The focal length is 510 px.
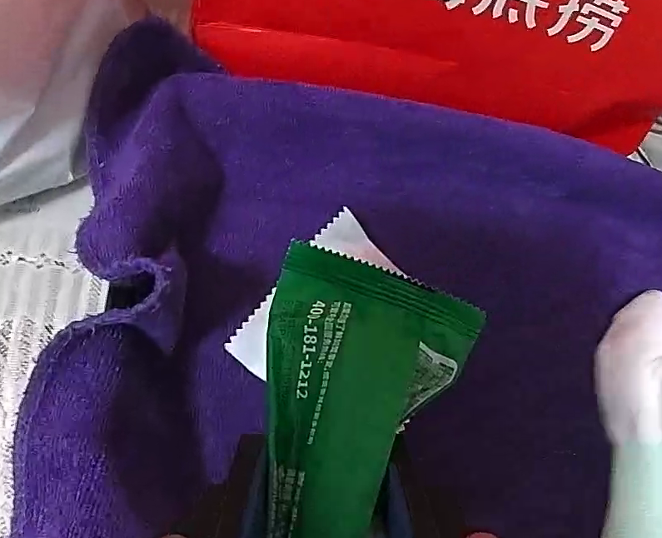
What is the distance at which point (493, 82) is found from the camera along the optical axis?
196mm

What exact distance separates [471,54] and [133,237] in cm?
14.2

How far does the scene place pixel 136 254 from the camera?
0.441 ft

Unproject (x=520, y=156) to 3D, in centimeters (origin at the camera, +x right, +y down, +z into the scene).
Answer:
(8.0, -4.9, 20.5)

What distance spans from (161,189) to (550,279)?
157mm

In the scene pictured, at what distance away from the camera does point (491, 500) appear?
151 millimetres

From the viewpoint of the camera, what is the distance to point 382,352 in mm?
122

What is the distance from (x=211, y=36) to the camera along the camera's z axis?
179mm

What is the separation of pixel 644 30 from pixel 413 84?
0.339ft

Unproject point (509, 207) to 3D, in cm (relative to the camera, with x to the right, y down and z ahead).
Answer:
(7.7, -2.8, 21.3)

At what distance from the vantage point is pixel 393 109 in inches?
7.51

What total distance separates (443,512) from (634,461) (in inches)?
4.63

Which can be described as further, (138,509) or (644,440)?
(644,440)

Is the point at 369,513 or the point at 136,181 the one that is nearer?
the point at 369,513

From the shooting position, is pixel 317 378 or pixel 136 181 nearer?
pixel 317 378

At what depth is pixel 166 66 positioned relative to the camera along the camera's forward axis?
0.174 metres

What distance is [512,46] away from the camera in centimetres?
18.0
